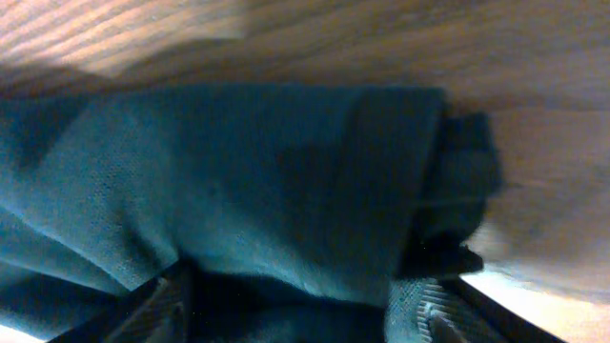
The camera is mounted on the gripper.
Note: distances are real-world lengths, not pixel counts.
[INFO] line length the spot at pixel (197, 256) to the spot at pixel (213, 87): 5 centimeters.
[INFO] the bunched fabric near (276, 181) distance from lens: 7 centimeters.
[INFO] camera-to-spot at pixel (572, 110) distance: 6 centimeters.
